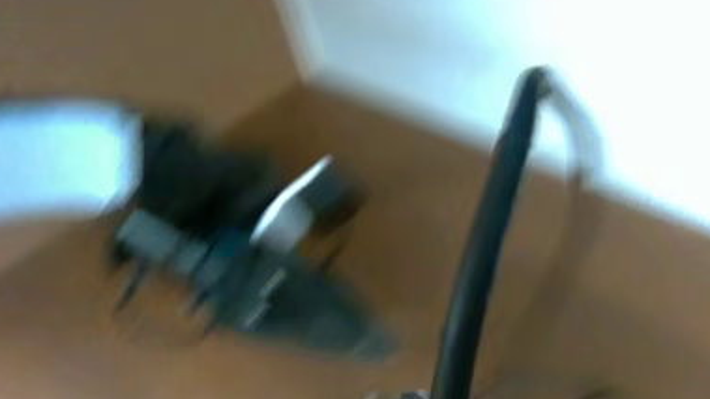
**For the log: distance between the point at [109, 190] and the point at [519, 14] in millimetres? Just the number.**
485

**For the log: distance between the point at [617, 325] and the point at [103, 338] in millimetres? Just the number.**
567

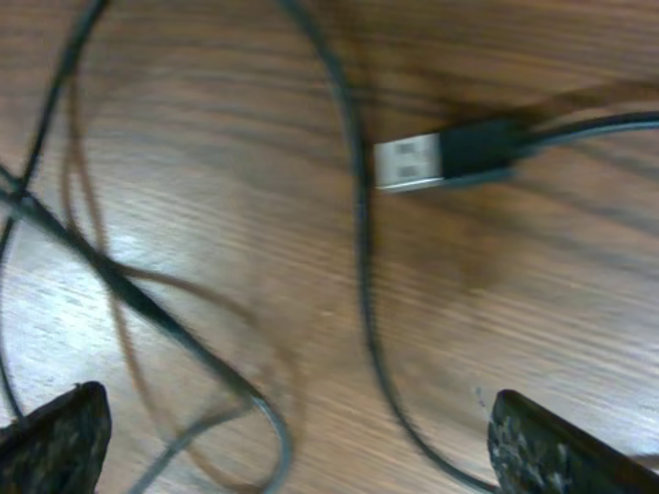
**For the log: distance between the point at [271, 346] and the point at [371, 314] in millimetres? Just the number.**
36

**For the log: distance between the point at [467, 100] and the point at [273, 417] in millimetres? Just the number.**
115

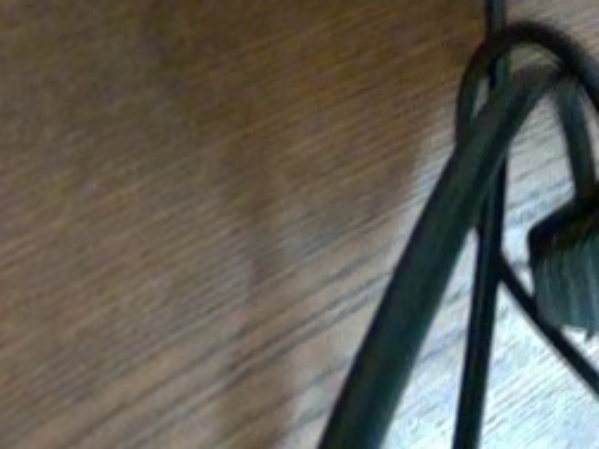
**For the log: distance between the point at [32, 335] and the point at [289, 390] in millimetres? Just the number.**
53

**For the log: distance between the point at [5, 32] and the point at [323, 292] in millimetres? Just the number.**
77

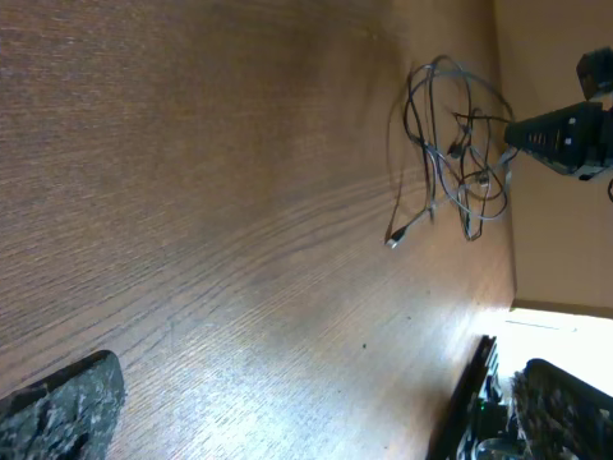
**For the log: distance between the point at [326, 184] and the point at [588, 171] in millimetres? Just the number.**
274

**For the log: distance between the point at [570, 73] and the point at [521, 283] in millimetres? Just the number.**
491

